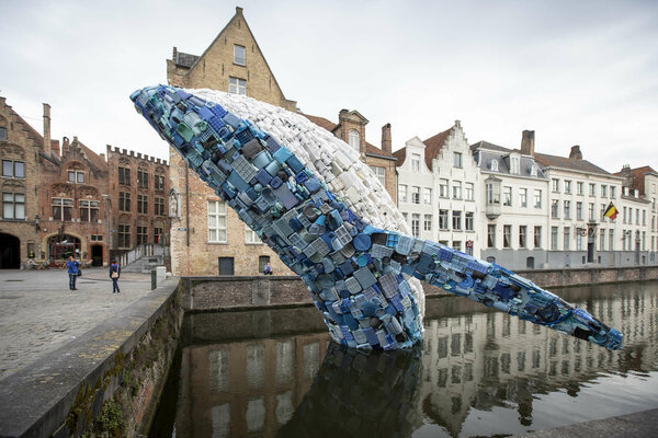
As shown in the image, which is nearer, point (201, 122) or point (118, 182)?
point (201, 122)

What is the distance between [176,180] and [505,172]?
27.7 m

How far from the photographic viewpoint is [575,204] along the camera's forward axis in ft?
110

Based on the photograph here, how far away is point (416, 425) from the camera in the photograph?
510cm

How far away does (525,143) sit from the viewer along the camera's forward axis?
32.0m

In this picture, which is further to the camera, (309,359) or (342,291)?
(309,359)

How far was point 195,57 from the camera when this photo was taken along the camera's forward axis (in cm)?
2067

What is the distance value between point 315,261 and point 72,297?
8.38 m

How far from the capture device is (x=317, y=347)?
8.96 metres

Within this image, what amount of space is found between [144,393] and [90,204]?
29334 mm

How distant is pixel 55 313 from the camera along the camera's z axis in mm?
7262

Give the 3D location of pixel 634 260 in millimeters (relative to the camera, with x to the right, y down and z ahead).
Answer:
(36706, 4942, 38750)

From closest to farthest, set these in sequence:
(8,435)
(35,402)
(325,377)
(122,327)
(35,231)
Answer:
(8,435), (35,402), (122,327), (325,377), (35,231)

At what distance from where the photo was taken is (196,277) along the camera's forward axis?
1421 cm

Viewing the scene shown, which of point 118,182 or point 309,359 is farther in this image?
point 118,182

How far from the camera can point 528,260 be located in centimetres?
3048

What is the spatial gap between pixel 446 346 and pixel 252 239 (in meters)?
13.1

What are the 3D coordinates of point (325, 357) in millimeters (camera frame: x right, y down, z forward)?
(-95, 3442, 8000)

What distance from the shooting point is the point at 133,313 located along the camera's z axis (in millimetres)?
5543

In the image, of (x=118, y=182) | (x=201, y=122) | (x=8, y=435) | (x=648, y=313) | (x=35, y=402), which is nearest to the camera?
(x=8, y=435)

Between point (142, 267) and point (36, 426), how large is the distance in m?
21.6

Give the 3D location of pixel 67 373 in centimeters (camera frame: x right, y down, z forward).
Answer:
(-221, 131, 272)

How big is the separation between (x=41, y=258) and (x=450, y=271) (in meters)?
30.7
